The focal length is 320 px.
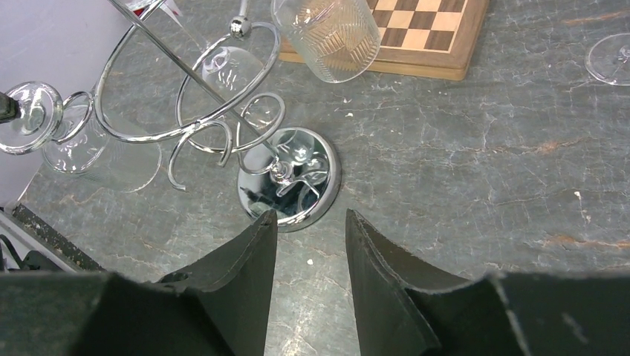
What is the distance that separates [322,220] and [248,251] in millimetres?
309

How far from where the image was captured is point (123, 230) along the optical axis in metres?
0.51

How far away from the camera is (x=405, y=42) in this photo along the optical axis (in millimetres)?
421

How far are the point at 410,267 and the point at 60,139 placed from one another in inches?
10.69

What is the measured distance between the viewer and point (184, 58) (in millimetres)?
619

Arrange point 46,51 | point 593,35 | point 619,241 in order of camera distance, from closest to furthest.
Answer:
1. point 619,241
2. point 593,35
3. point 46,51

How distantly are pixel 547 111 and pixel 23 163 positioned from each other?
3.119ft

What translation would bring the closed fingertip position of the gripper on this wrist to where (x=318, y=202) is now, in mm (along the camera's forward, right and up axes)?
(245, 7, -11)

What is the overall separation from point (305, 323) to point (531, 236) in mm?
253

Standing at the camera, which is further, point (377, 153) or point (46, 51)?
point (46, 51)

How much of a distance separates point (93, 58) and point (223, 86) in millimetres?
596

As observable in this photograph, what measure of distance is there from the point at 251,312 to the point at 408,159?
1.098 ft

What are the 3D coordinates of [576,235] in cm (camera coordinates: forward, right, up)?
(30.3, 25.1, -5.4)

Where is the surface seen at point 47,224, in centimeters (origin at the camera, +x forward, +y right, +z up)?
(58.5, -48.9, -8.3)

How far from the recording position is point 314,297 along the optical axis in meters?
0.37

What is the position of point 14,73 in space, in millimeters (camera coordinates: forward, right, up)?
(636, -597, 212)

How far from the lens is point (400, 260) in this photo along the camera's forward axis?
87mm

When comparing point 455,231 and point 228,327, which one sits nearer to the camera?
point 228,327

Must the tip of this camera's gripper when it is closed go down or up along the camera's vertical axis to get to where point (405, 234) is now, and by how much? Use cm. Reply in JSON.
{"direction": "down", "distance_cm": 4.5}

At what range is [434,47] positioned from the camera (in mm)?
404

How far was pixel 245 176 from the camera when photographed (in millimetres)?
444

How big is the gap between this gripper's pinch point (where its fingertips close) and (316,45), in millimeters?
148

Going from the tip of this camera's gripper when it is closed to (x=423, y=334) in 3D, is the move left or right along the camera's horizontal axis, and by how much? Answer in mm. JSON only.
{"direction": "right", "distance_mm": 20}

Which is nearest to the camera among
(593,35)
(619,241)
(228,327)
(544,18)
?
(228,327)

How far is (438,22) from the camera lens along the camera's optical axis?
1.359 ft

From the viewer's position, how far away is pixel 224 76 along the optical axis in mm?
349

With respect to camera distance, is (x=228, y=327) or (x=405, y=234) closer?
(x=228, y=327)
